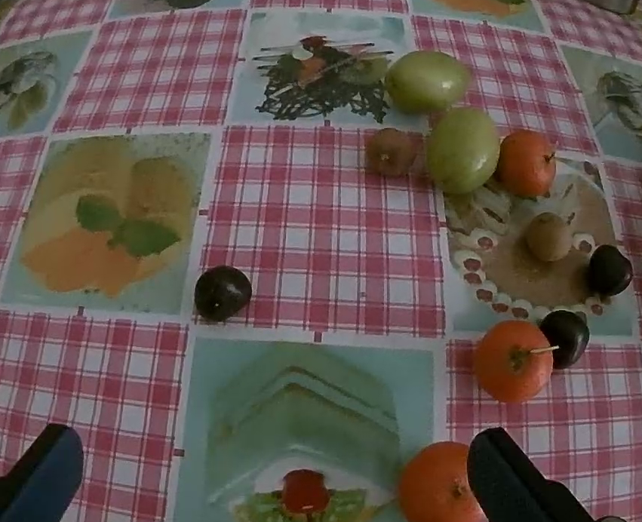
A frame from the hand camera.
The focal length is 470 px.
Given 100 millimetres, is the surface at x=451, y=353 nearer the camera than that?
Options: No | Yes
No
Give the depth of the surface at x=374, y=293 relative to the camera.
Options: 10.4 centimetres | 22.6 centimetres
22.6 centimetres
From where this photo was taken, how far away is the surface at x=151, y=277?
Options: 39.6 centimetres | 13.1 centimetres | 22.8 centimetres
22.8 centimetres
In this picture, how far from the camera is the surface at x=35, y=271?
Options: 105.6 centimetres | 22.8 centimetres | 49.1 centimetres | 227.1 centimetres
22.8 centimetres
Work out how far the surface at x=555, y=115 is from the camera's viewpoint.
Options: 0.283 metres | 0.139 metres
0.283 metres
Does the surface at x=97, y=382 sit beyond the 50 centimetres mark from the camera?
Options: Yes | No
No
